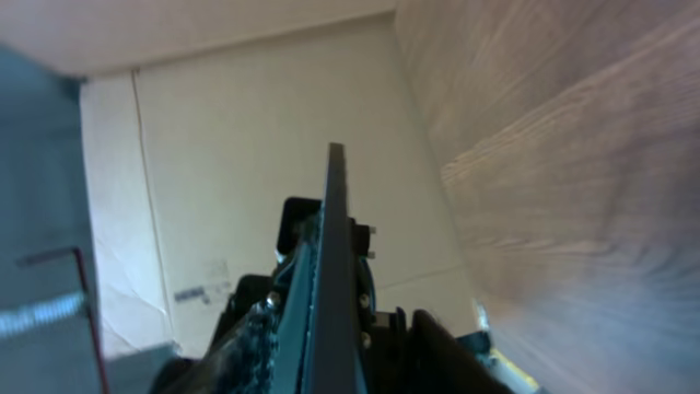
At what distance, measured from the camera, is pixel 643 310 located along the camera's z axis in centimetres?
33.9

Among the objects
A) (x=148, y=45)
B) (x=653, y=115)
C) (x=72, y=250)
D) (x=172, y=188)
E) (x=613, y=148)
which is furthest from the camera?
(x=72, y=250)

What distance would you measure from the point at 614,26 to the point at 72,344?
11.227 feet

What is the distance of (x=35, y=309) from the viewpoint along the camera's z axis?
2.607m

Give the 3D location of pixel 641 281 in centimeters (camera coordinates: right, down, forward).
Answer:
(27.9, 8.2, 33.3)

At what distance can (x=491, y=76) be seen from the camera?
496mm

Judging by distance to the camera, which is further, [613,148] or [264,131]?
[264,131]

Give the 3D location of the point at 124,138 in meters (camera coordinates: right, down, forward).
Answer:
(-0.555, -0.142, 0.877)

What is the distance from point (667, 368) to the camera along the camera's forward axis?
33.1cm

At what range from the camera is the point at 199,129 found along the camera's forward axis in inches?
34.30

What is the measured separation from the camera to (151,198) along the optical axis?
0.856m

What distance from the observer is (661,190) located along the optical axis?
28.8 cm

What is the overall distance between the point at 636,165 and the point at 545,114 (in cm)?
12.3

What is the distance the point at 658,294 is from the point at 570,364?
0.237 metres

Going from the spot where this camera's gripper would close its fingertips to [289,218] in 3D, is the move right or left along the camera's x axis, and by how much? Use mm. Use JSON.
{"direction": "left", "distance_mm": 37}

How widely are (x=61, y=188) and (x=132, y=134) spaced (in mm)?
2535

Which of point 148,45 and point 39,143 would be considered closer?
point 148,45

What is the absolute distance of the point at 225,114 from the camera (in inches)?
34.37

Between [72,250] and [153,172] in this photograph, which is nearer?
[153,172]

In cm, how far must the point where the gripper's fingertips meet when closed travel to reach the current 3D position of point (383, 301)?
75.1

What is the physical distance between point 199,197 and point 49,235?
265.9 centimetres

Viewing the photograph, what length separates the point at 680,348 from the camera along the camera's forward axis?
12.29 inches

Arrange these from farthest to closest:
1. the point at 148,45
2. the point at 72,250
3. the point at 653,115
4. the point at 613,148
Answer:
1. the point at 72,250
2. the point at 148,45
3. the point at 613,148
4. the point at 653,115

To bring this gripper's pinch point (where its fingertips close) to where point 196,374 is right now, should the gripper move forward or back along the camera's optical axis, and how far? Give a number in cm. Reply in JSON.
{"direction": "back", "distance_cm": 3.4}

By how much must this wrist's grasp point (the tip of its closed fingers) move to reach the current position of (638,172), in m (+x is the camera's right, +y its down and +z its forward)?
(0.253, -0.055, 0.210)

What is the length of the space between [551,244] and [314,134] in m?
0.571

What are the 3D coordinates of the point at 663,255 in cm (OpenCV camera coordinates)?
(27.3, 5.2, 30.3)
